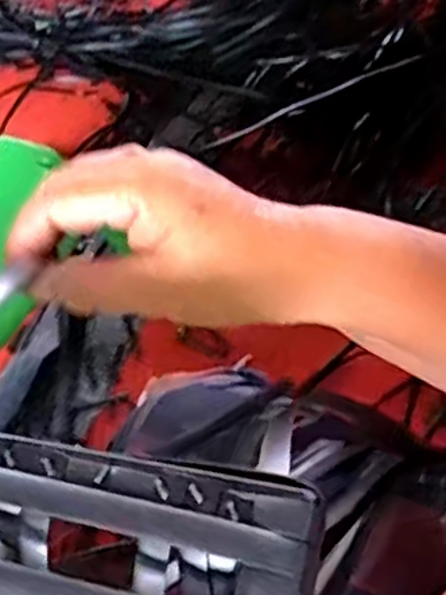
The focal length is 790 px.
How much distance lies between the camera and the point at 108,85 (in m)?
1.219

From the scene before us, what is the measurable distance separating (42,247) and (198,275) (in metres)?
0.064

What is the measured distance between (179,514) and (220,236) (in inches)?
4.85

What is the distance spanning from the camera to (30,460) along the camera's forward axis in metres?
0.222

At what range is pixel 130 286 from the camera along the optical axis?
0.311 m

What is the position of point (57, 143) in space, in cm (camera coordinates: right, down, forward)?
(-26.0, -24.4, 124.8)

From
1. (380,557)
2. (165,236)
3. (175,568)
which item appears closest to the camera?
(175,568)

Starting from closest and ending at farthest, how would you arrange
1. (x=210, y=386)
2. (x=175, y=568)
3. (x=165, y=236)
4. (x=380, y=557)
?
(x=175, y=568), (x=165, y=236), (x=380, y=557), (x=210, y=386)

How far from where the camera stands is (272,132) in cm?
112.8

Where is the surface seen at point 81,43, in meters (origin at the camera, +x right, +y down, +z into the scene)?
(-0.224, -0.403, 1.237)

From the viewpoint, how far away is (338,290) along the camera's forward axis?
0.314m

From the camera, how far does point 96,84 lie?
122.7cm

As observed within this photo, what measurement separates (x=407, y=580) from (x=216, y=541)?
26.6cm

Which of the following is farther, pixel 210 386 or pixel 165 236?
pixel 210 386

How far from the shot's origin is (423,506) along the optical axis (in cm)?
44.2

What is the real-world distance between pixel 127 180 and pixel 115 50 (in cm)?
98.6

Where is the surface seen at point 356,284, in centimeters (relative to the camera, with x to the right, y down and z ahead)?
(5.4, -0.6, 31.5)

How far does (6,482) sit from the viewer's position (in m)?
0.218

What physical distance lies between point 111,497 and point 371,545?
0.261 metres

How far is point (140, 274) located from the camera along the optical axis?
0.308m

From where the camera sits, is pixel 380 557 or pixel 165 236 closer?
pixel 165 236

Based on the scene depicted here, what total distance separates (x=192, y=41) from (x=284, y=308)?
3.125 ft
